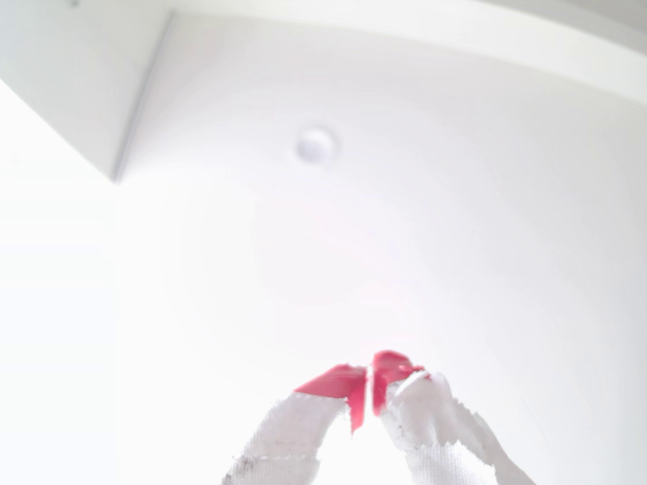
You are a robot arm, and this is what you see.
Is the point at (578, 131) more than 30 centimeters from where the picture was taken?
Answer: yes
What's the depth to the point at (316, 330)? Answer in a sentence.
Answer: It's 62.0 centimeters away.
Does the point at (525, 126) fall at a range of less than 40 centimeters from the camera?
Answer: no
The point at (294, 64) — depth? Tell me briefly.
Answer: Depth: 68.0 centimeters.
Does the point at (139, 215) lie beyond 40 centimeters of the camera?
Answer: yes
